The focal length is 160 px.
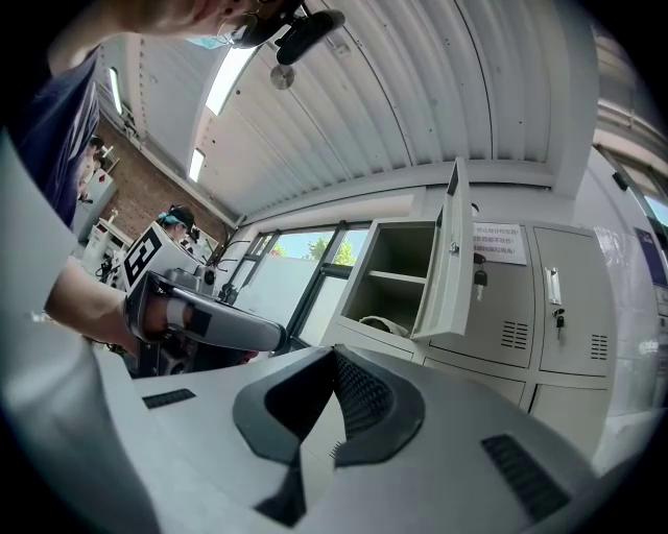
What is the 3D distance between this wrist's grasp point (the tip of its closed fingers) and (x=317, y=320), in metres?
1.43

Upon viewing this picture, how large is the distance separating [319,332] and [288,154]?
209.7 cm

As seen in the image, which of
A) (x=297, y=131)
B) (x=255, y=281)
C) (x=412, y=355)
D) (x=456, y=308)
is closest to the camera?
(x=456, y=308)

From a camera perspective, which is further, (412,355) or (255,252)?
(255,252)

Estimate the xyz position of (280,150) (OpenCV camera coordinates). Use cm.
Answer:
(-70.1, -149.3, 167.6)

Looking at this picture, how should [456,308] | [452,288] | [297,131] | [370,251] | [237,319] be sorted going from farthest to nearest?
[297,131] > [370,251] > [452,288] > [456,308] > [237,319]

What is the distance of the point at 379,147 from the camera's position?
1.25m

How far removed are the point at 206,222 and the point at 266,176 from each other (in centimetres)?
261.8

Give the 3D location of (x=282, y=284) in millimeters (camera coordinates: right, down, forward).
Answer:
(-709, 225, 2038)

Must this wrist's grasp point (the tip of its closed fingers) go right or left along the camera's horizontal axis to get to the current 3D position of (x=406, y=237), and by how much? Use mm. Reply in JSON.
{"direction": "right", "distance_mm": 309}

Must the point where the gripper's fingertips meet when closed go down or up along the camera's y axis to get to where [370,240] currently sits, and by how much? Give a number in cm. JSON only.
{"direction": "up", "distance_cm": 15.7}

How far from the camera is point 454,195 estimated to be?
1.101 feet

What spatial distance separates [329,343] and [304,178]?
2172mm

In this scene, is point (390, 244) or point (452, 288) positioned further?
point (390, 244)

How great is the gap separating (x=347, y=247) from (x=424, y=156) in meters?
1.22

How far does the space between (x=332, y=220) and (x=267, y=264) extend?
4.469ft

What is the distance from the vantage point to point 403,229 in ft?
1.99

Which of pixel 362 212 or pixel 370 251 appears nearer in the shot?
pixel 370 251

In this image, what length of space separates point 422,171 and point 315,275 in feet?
4.72

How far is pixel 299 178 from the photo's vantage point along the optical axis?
6.647 ft

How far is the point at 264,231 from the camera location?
3380mm

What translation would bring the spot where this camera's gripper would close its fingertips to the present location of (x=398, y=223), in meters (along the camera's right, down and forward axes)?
(0.259, -0.229, 0.486)

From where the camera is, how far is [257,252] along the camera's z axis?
3.29 meters

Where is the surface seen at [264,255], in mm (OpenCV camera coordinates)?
(-1367, -242, 2885)

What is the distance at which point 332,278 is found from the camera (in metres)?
1.63

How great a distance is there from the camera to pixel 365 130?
114.8 centimetres

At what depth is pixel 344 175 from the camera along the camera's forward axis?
1710 millimetres
